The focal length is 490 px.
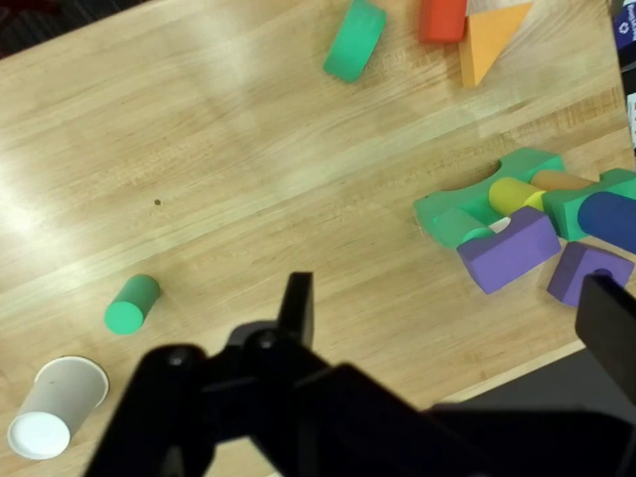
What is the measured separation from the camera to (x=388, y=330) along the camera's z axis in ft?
2.053

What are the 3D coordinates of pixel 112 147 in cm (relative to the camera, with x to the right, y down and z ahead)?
(-21.2, -9.5, 52.7)

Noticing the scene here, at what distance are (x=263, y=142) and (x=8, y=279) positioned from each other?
316mm

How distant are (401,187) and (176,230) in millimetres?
263

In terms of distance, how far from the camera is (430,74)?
0.532 metres

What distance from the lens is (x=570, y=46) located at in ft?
1.764

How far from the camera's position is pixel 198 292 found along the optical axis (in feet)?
1.911

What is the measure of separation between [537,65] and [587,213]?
24.2 cm

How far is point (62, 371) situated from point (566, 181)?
1.882 feet

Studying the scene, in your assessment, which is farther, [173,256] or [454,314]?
[454,314]

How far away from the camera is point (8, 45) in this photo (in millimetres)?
1390

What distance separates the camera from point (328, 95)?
52.9 centimetres

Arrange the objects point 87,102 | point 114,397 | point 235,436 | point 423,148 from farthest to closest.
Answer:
1. point 114,397
2. point 423,148
3. point 87,102
4. point 235,436

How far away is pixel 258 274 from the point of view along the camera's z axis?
0.584 metres

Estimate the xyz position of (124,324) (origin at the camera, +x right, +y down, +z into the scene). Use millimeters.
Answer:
(-193, 87, 504)

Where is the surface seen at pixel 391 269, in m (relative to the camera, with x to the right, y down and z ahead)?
(0.092, 0.039, 0.602)

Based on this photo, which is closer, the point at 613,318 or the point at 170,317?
the point at 613,318

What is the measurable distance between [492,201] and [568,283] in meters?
0.200

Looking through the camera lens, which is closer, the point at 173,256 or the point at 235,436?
the point at 235,436

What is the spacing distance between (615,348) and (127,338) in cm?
55.4

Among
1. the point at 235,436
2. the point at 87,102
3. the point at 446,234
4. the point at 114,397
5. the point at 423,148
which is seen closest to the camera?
the point at 235,436

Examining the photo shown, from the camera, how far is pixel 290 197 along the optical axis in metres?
0.561

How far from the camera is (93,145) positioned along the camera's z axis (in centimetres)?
52.4
